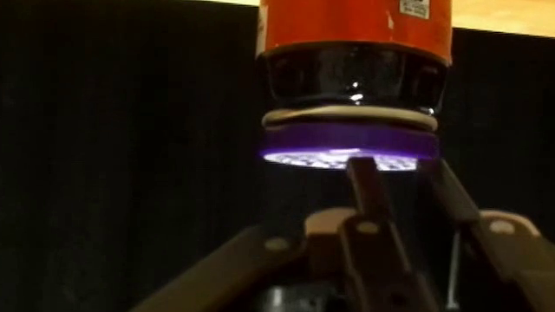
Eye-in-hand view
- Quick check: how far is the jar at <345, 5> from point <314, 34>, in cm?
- 1.4 cm
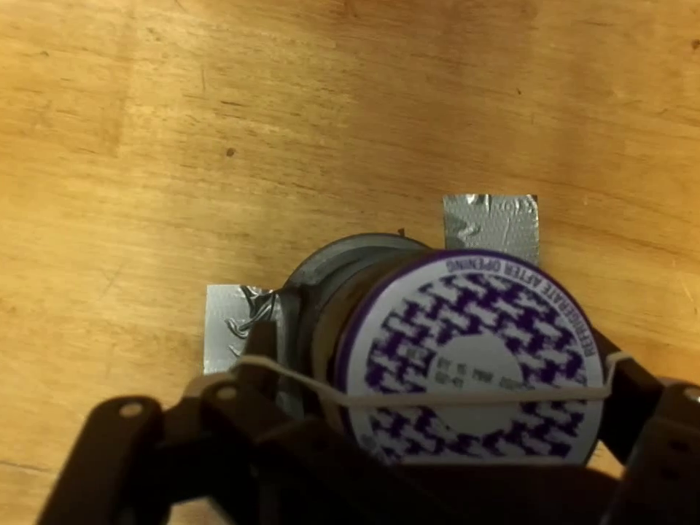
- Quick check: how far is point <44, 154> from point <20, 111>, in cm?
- 2.4 cm
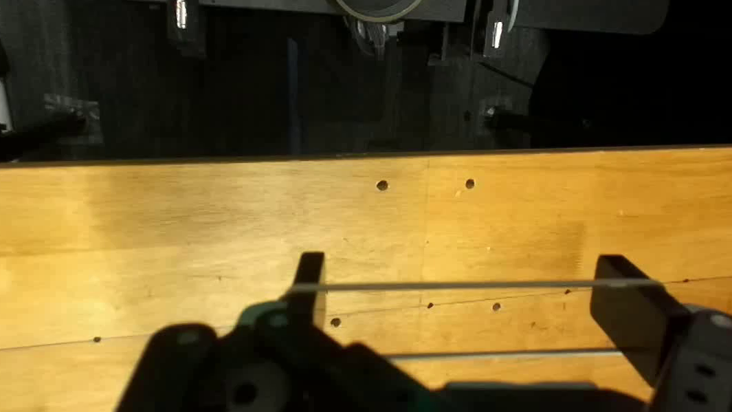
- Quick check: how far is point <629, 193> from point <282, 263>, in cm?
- 33.7 cm
